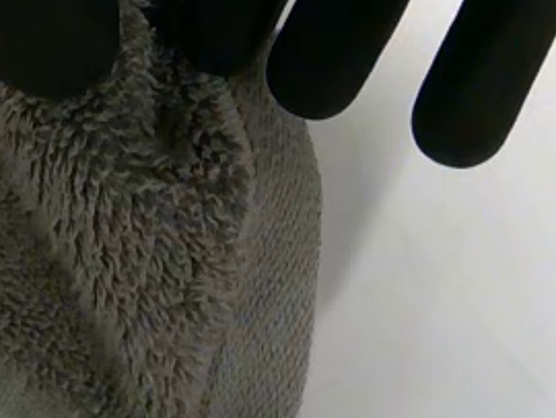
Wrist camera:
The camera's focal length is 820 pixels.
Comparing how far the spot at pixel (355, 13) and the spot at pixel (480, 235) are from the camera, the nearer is the spot at pixel (355, 13).
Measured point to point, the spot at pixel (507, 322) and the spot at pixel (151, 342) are 3.9 inches apart.
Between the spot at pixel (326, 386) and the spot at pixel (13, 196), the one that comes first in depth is the spot at pixel (13, 196).
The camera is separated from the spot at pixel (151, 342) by 5.1 inches.
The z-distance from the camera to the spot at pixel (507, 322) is 7.7 inches.
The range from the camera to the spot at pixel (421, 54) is 8.7 inches.
